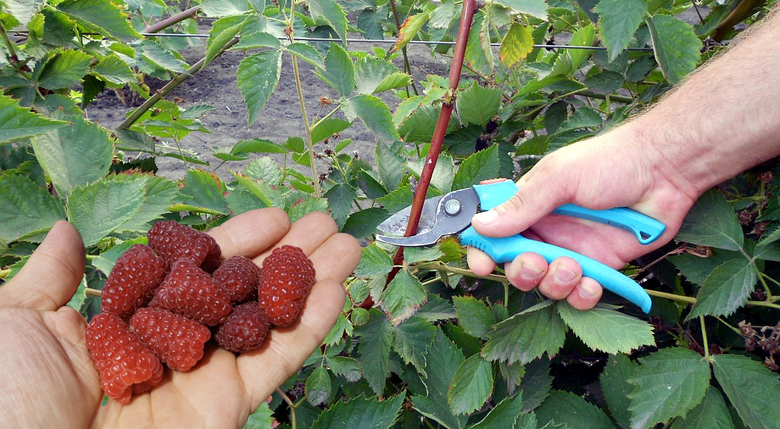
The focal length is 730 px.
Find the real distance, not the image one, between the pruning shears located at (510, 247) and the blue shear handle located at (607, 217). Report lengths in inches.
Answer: ~3.1 inches.
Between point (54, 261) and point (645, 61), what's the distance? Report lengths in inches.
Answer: ~17.4 inches.
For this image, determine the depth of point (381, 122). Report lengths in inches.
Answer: ~19.0 inches.
